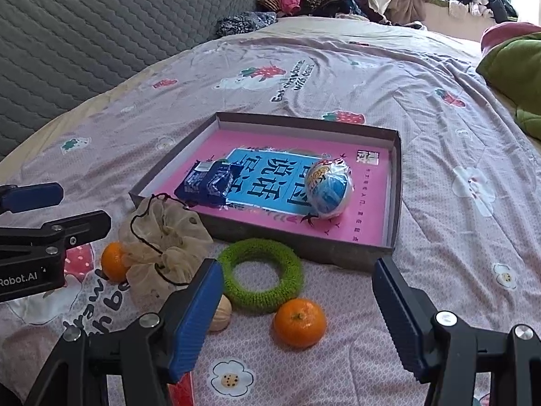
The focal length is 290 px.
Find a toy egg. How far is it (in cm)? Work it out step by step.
Location: (329, 185)
Edges: (323, 159), (335, 216)
Apparent span = sqrt((335 - 323)**2 + (216 - 159)**2) = 58 px
True span ~ 5.9 cm
Distance from the camera = focal length * true span / apparent span = 290 * 5.9 / 58 = 29.5 cm
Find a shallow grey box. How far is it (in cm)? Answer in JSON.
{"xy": [347, 254], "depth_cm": 24.6}
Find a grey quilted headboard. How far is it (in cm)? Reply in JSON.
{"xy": [103, 20], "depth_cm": 65.0}
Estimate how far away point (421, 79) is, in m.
0.620
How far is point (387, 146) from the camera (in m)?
0.401
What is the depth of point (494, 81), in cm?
60.6
